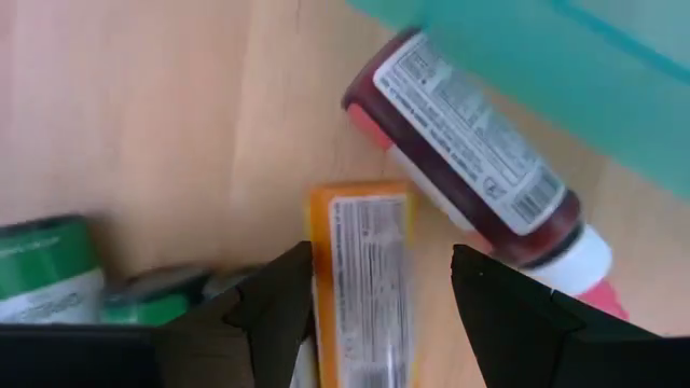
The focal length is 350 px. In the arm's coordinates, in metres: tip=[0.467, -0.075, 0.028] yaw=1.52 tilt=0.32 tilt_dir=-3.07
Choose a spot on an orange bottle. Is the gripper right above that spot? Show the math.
Orange bottle: pixel (360, 281)
Spot straight below the gripper: (380, 258)
Offset right in the image ~ -0.007 m
Offset up in the image ~ -0.006 m
Image right, in the arm's axes = (cos(yaw), sin(yaw)) = (cos(1.52), sin(1.52)) = (0.051, 0.999)
Image up, in the arm's axes = (-sin(yaw), cos(yaw)) = (-0.999, 0.051)
Move = offset right * image right + offset up * image up = -0.007 * (0.051, 0.999) + (-0.006) * (-0.999, 0.051) = (0.006, -0.007) m
Goal = tip + move = (0.467, -0.075) + (0.006, -0.007) = (0.473, -0.082) m
Distance to move = sqrt(0.006**2 + (-0.007)**2) = 0.009 m
Lined up (within 0.02 m)? 0.009 < 0.02, so yes
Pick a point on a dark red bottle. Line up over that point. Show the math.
Dark red bottle: pixel (463, 151)
Spot straight below the gripper: (380, 258)
Offset right in the image ~ 0.022 m
Offset up in the image ~ 0.032 m
Image right, in the arm's axes = (cos(yaw), sin(yaw)) = (cos(1.52), sin(1.52)) = (0.051, 0.999)
Image up, in the arm's axes = (-sin(yaw), cos(yaw)) = (-0.999, 0.051)
Move = offset right * image right + offset up * image up = 0.022 * (0.051, 0.999) + 0.032 * (-0.999, 0.051) = (-0.031, 0.024) m
Goal = tip + move = (0.467, -0.075) + (-0.031, 0.024) = (0.436, -0.051) m
Distance to move = sqrt((-0.031)**2 + 0.024**2) = 0.039 m
Already lined up (within 0.02 m)? 0.039 >= 0.02, so no
